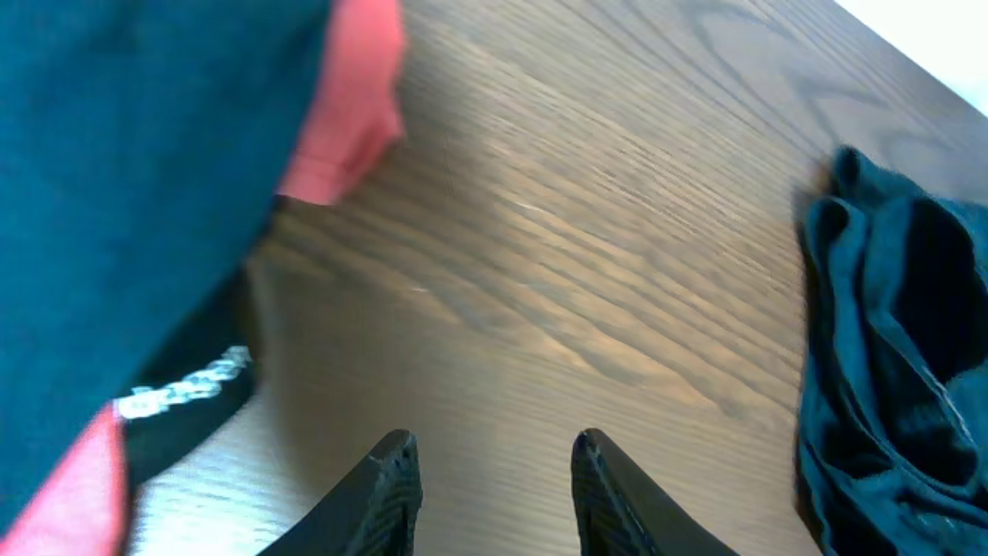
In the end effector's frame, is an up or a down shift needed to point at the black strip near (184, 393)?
Move the gripper down.
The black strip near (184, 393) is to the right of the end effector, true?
no
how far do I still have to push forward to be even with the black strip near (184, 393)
I'd say 5.6 cm.
